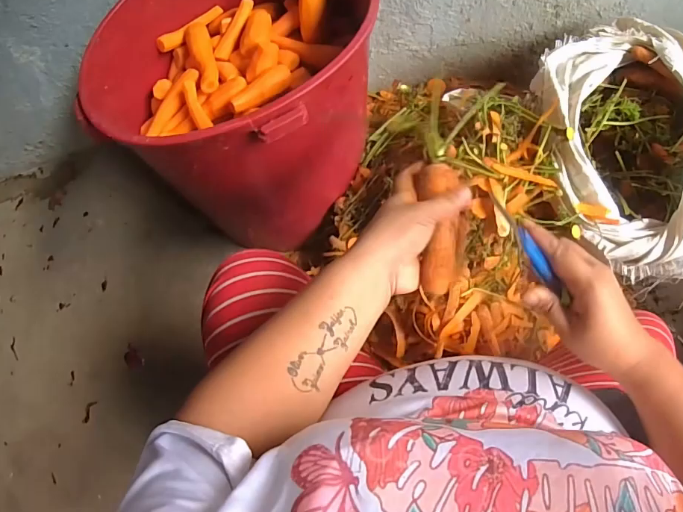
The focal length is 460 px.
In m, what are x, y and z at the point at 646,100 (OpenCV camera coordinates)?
(0.564, -0.327, 0.710)

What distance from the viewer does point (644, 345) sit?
31.6 cm

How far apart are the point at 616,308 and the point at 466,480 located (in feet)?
0.654

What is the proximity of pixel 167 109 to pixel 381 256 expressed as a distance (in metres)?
0.517

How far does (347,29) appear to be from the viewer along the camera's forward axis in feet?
2.211

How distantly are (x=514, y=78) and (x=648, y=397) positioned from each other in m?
0.932

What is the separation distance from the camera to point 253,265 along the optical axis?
513 millimetres

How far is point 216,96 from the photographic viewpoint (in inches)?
26.69

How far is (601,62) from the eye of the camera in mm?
678

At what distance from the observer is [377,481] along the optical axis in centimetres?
23.4

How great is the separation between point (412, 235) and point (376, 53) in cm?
74.0

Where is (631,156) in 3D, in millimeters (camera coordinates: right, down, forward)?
(484, -189, 664)

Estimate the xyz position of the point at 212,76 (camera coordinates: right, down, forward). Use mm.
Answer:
(-216, -289, 681)

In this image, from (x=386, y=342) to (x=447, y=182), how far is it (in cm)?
45.0

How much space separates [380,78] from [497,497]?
3.346 feet

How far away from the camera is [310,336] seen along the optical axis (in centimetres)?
37.2

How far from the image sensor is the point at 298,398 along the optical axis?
35.3 centimetres

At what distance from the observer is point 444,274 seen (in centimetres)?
41.1
